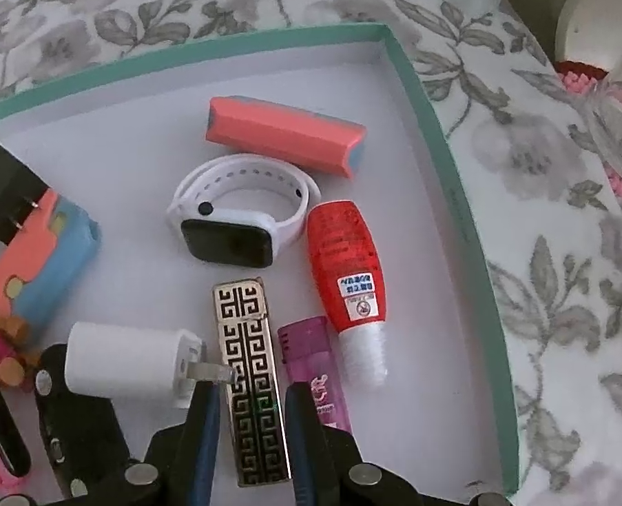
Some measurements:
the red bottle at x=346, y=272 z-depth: 7 inches
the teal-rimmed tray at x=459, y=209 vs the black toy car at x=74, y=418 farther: the teal-rimmed tray
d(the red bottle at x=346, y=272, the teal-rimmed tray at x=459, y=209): 2 inches
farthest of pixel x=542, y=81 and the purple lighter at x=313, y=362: pixel x=542, y=81
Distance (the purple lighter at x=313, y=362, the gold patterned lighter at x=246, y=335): 1 inch
